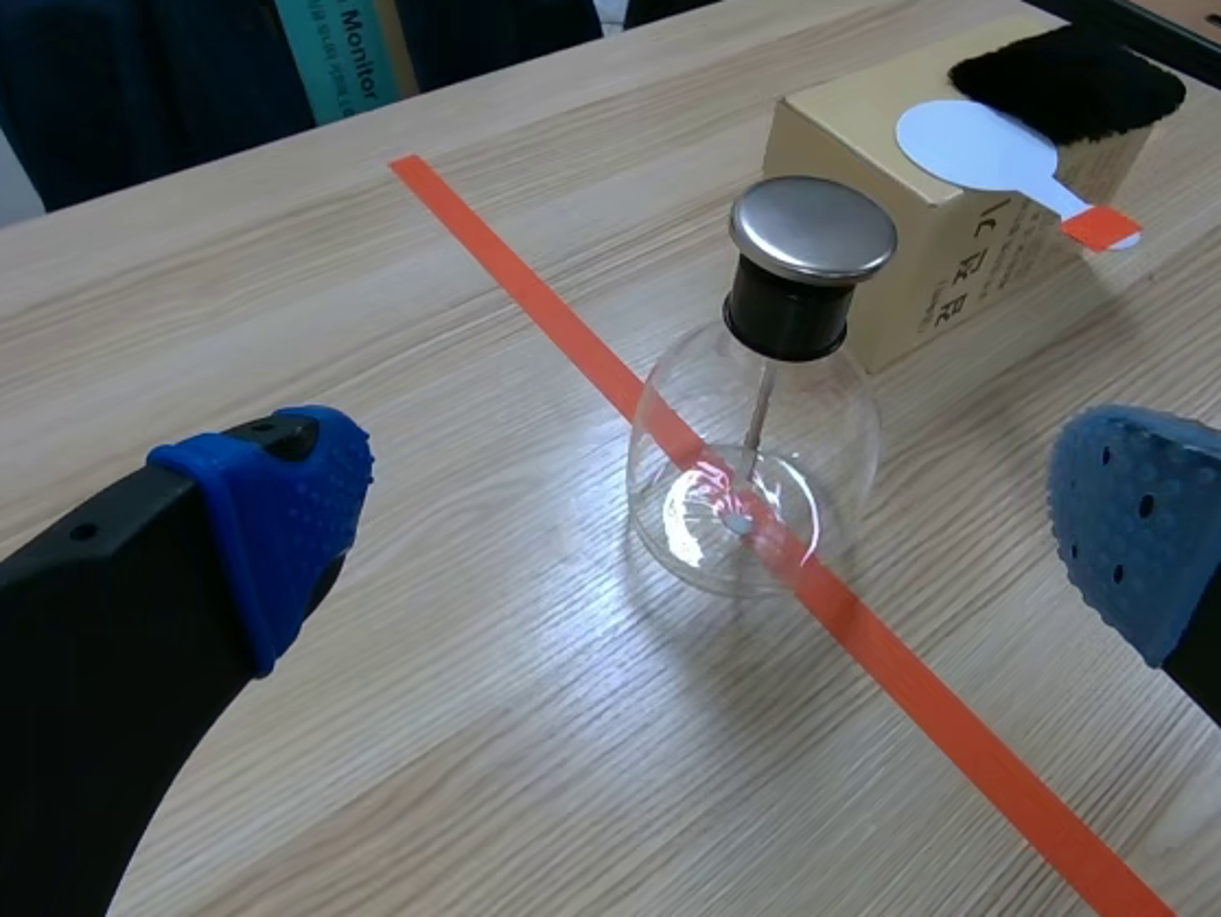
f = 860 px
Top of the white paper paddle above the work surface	0.104 m
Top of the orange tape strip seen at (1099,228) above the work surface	0.105 m
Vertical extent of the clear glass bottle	0.152 m
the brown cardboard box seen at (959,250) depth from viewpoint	0.386 m
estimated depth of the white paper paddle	0.369 m
